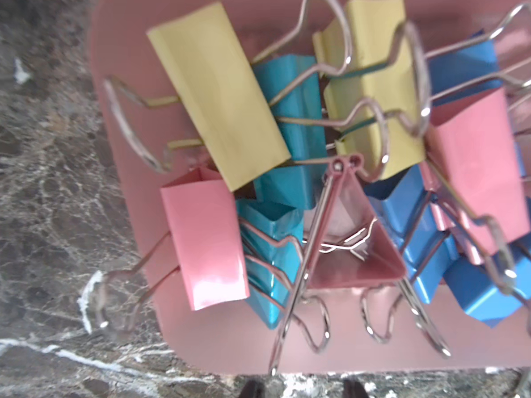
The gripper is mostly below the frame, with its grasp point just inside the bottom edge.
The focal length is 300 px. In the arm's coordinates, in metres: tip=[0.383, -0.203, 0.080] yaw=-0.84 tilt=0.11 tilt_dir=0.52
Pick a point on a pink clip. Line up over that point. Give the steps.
Pink clip: at (195, 197)
Going straight down, the gripper lands at: (301, 279)
Gap right in the image ~ -0.038 m
Gap up in the image ~ 0.053 m
Image right, in the arm's axes = (cos(yaw), sin(yaw)) = (cos(-0.84), sin(-0.84)) = (0.667, -0.745)
Image up, in the arm's axes = (-sin(yaw), cos(yaw)) = (0.745, 0.667)
Move = gap right * image right + gap up * image up = -0.038 * (0.667, -0.745) + 0.053 * (0.745, 0.667) = (0.014, 0.064) m
New position = tip + move = (0.383, -0.203) + (0.014, 0.064) = (0.397, -0.139) m
Distance to move = sqrt(0.014**2 + 0.064**2) = 0.066 m
Lined up before moving (within 0.02 m)? 0.066 >= 0.02, so no
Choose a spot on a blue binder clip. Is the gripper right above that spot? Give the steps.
Blue binder clip: at (398, 195)
Going straight down, the gripper lands at: (301, 279)
Gap right in the image ~ 0.039 m
Gap up in the image ~ 0.050 m
Image right, in the arm's axes = (cos(yaw), sin(yaw)) = (cos(-0.84), sin(-0.84)) = (0.667, -0.745)
Image up, in the arm's axes = (-sin(yaw), cos(yaw)) = (0.745, 0.667)
Move = gap right * image right + gap up * image up = 0.039 * (0.667, -0.745) + 0.050 * (0.745, 0.667) = (0.063, 0.004) m
New position = tip + move = (0.383, -0.203) + (0.063, 0.004) = (0.446, -0.199) m
Distance to move = sqrt(0.063**2 + 0.004**2) = 0.063 m
Lined up (within 0.02 m)? 0.063 >= 0.02, so no
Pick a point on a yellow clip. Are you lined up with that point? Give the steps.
Yellow clip: at (195, 42)
Going straight down, the gripper lands at: (301, 279)
Gap right in the image ~ -0.032 m
Gap up in the image ~ 0.098 m
Image right, in the arm's axes = (cos(yaw), sin(yaw)) = (cos(-0.84), sin(-0.84)) = (0.667, -0.745)
Image up, in the arm's axes = (-sin(yaw), cos(yaw)) = (0.745, 0.667)
Move = gap right * image right + gap up * image up = -0.032 * (0.667, -0.745) + 0.098 * (0.745, 0.667) = (0.052, 0.089) m
New position = tip + move = (0.383, -0.203) + (0.052, 0.089) = (0.435, -0.114) m
Distance to move = sqrt(0.052**2 + 0.089**2) = 0.103 m
Lined up (within 0.02 m)? 0.103 >= 0.02, so no
